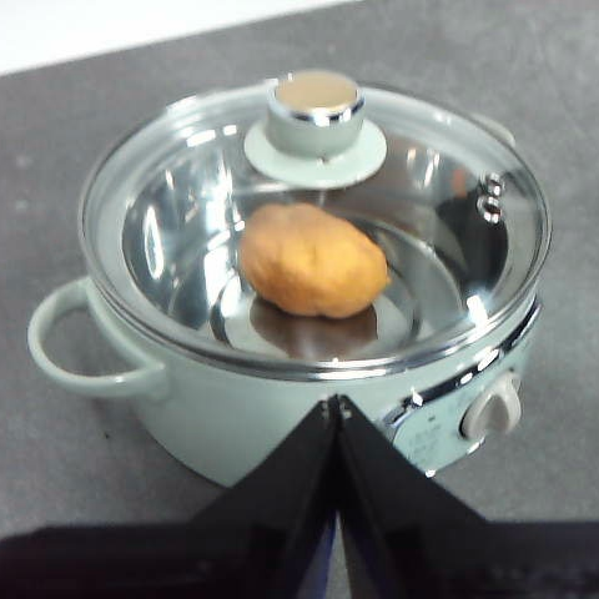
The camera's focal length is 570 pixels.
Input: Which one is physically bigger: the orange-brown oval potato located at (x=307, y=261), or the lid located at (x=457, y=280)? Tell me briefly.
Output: It'd be the lid.
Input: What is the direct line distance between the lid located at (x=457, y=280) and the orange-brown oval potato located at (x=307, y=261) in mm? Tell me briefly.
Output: Looks like 104 millimeters.
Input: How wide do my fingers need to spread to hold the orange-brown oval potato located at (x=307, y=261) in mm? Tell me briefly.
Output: About 64 millimeters, judging by the image.
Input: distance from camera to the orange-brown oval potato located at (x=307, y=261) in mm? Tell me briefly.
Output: Depth: 317 millimeters.
